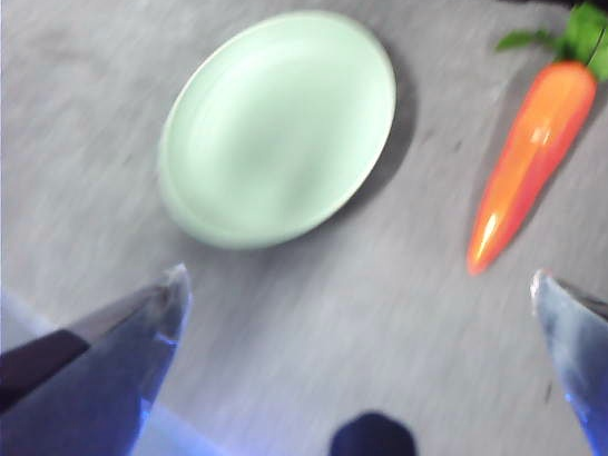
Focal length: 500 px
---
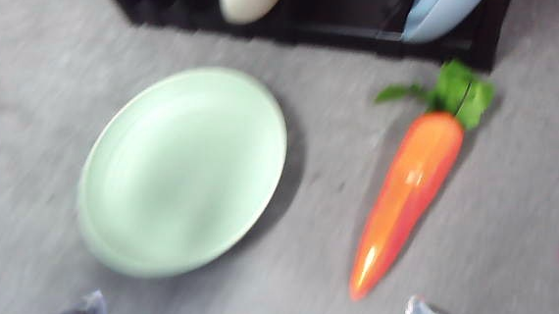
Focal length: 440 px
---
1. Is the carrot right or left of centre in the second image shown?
Right.
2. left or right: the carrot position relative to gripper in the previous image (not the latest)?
Right.
